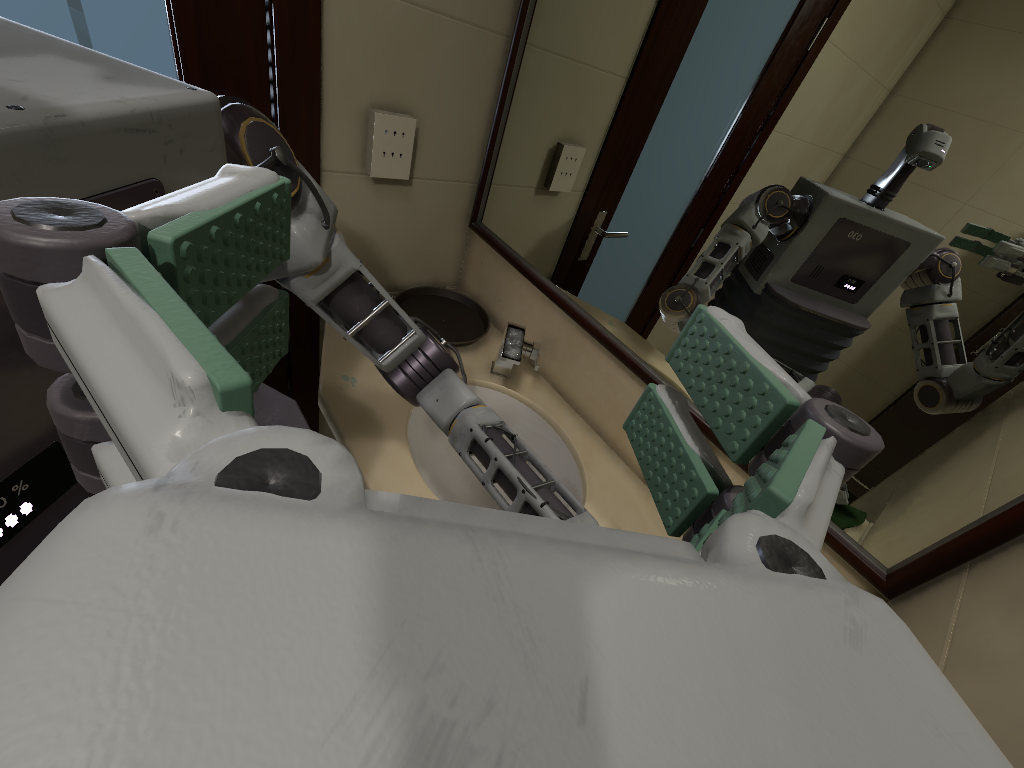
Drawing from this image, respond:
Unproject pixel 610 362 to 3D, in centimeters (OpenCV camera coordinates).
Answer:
(20.7, -4.5, 90.0)

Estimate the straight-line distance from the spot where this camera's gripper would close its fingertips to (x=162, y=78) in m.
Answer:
0.321

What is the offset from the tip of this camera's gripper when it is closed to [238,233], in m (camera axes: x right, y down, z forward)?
(-0.047, -0.012, -0.044)

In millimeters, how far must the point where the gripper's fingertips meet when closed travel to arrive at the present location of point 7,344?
251

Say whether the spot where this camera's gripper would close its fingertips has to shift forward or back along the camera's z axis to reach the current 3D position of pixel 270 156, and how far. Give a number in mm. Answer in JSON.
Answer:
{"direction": "forward", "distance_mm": 258}

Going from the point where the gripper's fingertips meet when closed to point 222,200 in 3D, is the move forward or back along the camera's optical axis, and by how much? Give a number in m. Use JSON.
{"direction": "back", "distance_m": 0.048}

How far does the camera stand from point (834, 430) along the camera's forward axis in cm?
8.4

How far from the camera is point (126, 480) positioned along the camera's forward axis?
6.9cm

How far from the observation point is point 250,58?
0.687 meters

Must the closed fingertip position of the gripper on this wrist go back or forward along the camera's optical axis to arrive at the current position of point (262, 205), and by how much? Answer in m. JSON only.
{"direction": "back", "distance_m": 0.039}

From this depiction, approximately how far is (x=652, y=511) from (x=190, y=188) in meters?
0.897

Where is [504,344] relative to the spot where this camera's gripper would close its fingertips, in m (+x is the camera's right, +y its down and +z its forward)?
(-0.010, -0.068, 0.792)

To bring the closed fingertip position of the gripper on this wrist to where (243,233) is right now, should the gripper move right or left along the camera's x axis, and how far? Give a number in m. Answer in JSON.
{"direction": "left", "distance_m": 0.047}

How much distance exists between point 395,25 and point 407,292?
56.0cm

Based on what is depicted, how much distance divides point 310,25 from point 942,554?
119.0 cm

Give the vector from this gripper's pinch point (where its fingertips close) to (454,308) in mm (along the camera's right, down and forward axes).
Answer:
(-154, -194, 1067)

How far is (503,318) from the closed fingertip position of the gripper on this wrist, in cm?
103.6

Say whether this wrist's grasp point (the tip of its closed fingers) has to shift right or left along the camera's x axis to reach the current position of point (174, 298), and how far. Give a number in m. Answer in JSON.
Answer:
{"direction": "left", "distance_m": 0.036}

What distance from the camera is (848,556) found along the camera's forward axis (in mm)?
622

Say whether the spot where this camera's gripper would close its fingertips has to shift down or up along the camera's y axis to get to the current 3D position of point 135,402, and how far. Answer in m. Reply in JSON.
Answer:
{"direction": "down", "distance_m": 0.019}
